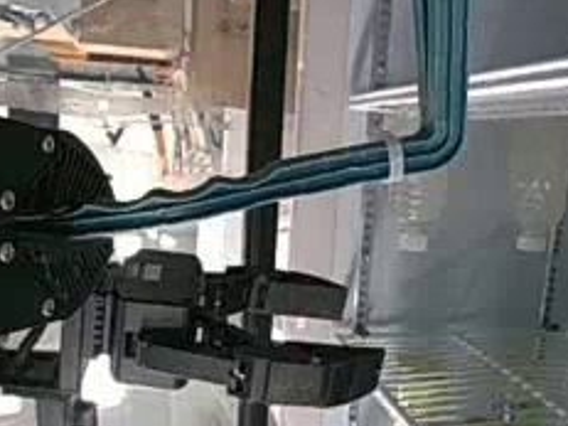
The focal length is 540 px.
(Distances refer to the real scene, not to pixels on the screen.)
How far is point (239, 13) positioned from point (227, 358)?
18.91 inches

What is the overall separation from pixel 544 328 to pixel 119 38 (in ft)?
2.184

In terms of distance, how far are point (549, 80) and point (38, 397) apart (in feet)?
1.151

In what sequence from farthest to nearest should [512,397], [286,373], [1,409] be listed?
[1,409] → [512,397] → [286,373]

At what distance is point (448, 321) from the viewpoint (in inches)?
27.97

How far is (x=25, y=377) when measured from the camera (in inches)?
12.37

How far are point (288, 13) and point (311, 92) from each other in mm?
91

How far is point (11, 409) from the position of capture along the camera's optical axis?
63.1 cm

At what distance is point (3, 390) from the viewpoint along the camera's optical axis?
311mm

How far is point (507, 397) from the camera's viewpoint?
525 millimetres

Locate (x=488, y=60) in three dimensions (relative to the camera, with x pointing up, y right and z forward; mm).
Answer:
(190, 254, 669)

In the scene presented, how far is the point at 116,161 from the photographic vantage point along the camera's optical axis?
25.34 inches

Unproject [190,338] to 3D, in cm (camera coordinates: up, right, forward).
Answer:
(-7.1, -5.3, 29.9)

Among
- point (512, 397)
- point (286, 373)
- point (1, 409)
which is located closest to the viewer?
point (286, 373)

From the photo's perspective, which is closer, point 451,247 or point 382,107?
point 382,107

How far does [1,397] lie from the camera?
62.6 centimetres

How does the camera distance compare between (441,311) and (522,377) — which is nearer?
(522,377)

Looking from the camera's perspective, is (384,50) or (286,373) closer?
(286,373)

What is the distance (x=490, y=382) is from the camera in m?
0.555

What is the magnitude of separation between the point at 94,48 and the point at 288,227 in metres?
0.310

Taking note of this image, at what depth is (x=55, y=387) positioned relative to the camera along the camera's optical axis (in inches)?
12.29

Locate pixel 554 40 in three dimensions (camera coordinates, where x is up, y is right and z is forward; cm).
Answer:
(21.7, 34.1, 67.5)

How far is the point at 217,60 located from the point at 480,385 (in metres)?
0.472
